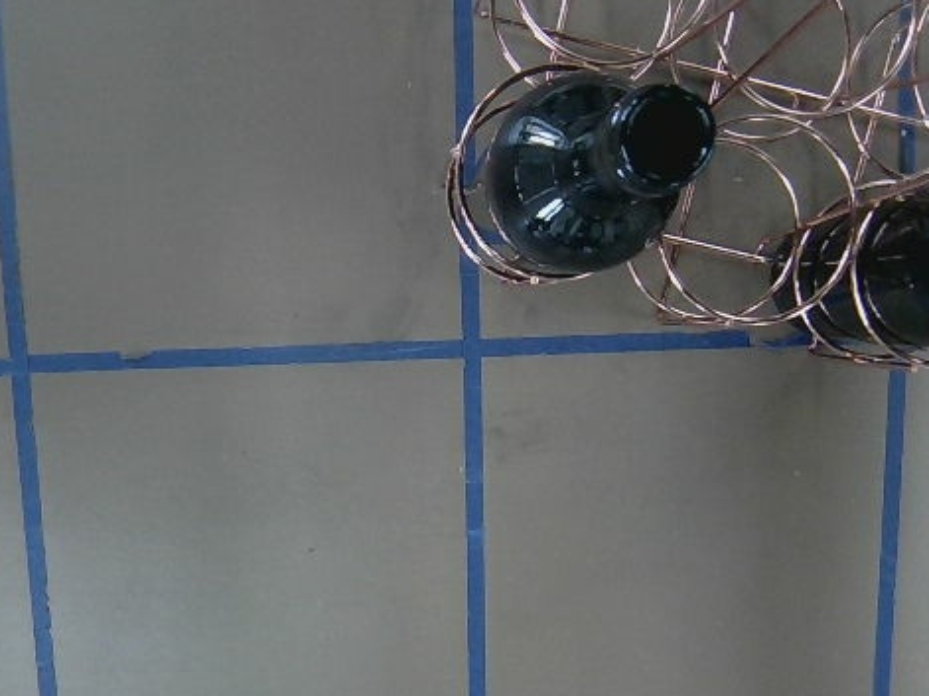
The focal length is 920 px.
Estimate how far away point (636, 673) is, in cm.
53.1
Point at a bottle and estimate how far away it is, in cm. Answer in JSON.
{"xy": [594, 154], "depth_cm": 28.1}
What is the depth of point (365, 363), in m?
0.50
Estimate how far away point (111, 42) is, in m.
0.47
